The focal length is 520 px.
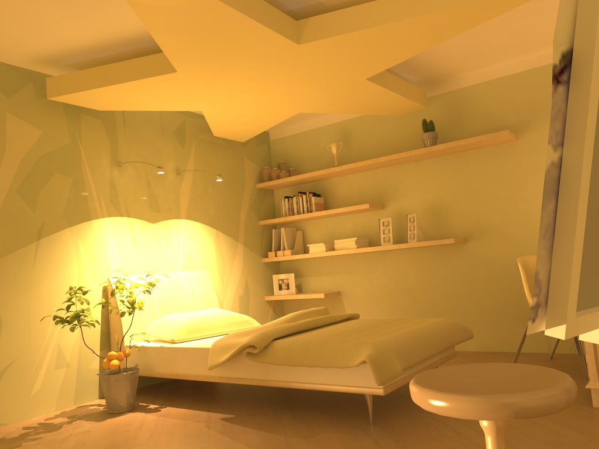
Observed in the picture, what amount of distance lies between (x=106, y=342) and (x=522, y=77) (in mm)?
3930

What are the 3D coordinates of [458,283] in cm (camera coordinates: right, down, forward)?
(140, 52, 456)

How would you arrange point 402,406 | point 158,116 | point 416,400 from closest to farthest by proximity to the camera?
point 416,400 → point 402,406 → point 158,116

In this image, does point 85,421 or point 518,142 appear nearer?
point 85,421

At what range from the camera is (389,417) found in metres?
2.77

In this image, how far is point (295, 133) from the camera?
5648 mm

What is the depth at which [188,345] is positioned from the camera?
11.3 ft

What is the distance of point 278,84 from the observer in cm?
371

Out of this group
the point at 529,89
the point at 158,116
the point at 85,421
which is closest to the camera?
the point at 85,421

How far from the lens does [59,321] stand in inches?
126

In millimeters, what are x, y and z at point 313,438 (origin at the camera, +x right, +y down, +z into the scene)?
(70, 1045, 2534)

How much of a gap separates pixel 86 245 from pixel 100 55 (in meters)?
1.38

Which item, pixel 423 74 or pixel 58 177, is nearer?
pixel 58 177

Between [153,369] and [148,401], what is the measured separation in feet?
0.75

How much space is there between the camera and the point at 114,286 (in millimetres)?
3923

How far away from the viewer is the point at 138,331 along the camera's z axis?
3927 millimetres

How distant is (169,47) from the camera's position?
2.97 metres

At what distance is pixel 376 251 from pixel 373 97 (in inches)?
59.7

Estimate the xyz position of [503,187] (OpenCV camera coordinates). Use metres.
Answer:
(1.72, -0.31, 4.35)

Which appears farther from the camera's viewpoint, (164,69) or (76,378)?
(76,378)

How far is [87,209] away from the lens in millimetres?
3925

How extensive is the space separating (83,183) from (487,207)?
3.28 metres

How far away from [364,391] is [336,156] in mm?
2970
